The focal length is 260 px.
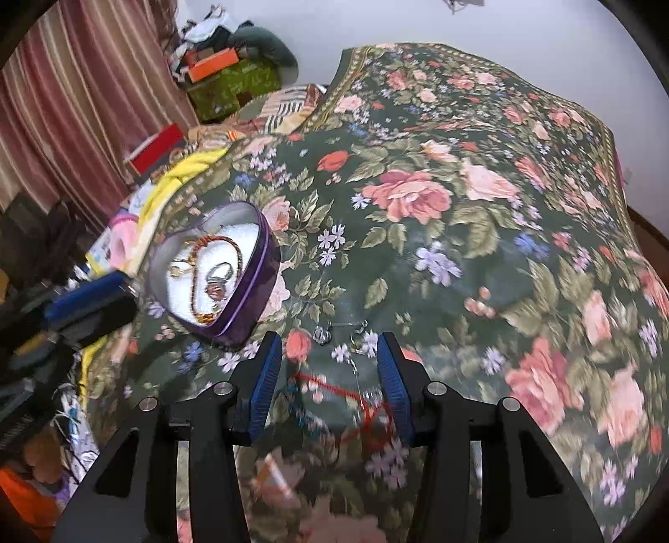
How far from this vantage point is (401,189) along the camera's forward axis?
0.172 meters

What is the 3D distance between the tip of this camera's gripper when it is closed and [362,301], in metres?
0.039

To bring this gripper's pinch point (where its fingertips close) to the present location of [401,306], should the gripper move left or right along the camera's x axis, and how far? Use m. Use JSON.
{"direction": "right", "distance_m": 0.042}

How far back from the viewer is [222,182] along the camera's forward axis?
250 mm

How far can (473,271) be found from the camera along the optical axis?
0.439 ft

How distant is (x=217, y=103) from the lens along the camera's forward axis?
118.3 cm

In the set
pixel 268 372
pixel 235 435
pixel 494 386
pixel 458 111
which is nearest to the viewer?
pixel 235 435

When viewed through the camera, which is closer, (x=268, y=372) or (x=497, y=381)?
(x=268, y=372)

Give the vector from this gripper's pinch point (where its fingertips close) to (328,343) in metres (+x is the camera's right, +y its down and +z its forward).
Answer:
(0.000, 0.004, 0.021)

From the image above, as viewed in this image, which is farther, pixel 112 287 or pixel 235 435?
pixel 112 287

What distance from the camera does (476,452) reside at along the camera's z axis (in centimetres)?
9.6

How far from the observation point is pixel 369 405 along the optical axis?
125 mm

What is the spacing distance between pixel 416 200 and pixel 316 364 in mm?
125

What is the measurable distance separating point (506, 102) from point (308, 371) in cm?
61.2

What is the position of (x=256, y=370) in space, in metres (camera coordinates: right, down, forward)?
(-0.026, 0.035, 0.088)

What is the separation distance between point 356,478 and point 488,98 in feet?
2.102

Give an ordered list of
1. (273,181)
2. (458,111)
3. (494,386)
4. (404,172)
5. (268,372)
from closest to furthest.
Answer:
1. (268,372)
2. (494,386)
3. (404,172)
4. (273,181)
5. (458,111)

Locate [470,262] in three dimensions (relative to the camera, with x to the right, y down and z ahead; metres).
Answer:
(0.085, -0.008, 0.136)

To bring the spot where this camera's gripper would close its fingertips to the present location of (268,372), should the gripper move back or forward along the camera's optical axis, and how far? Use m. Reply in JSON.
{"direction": "back", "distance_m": 0.038}

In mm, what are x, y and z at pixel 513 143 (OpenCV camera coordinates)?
(256, -182, 249)

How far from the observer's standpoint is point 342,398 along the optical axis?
0.130 meters

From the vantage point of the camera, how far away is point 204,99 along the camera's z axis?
1166mm

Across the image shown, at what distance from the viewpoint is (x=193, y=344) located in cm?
16.1

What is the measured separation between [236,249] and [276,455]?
13.4cm

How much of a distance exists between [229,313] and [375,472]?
12.0cm

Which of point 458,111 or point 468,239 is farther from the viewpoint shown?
point 458,111

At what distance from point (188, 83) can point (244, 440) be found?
173.5cm
